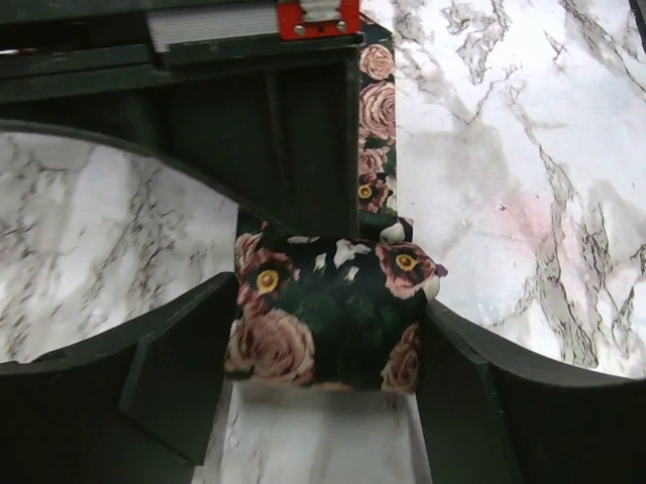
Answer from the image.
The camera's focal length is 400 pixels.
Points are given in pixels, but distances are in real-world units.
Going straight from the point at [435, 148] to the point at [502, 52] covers 9.2 cm.
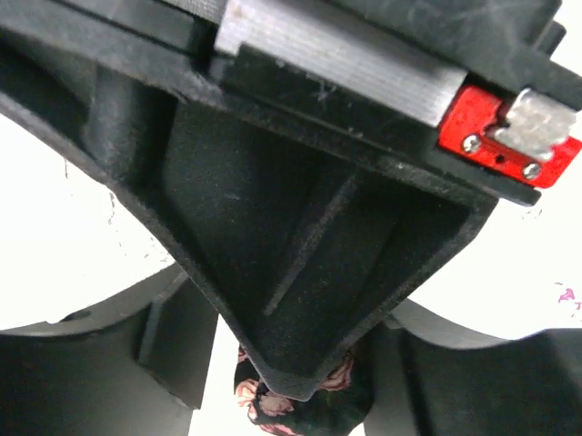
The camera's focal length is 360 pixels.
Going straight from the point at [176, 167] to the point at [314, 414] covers 7.8 cm.
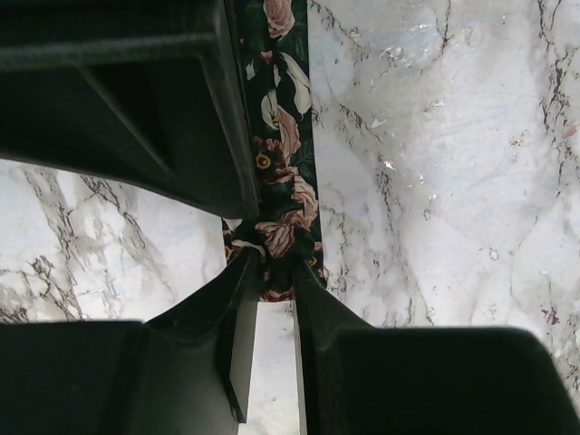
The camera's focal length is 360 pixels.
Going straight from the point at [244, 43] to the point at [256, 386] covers 19.7 cm.
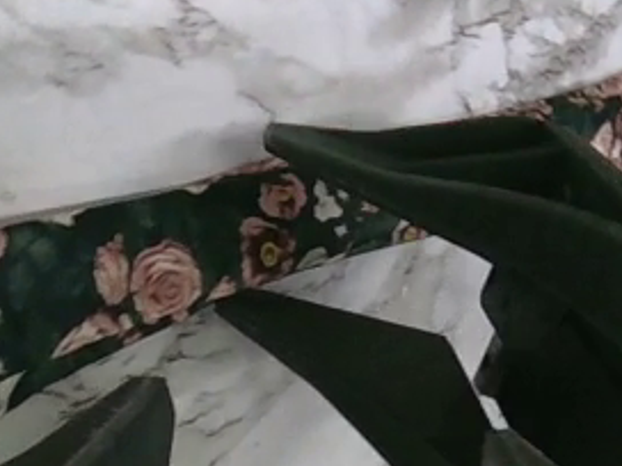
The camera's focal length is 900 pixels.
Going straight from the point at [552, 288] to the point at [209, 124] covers 11.0 cm.
